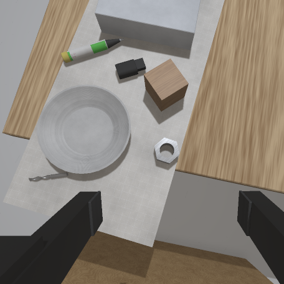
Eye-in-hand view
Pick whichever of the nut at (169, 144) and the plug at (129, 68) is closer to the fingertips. the nut
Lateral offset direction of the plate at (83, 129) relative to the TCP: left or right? left
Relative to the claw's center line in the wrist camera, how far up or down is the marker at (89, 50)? up: 173mm
